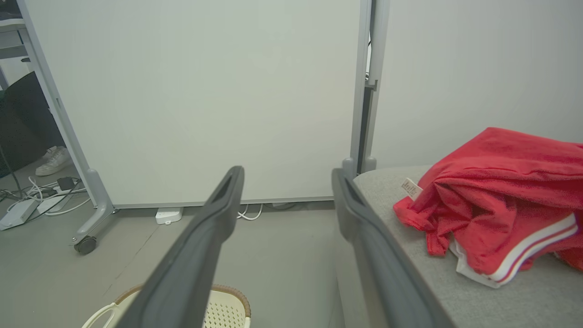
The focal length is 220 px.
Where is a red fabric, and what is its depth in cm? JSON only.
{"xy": [503, 187], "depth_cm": 21.6}
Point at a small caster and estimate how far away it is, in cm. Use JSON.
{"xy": [85, 246], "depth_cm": 74.2}
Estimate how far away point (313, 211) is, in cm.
89.8
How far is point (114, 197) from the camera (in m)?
0.865
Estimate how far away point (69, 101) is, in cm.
70.0
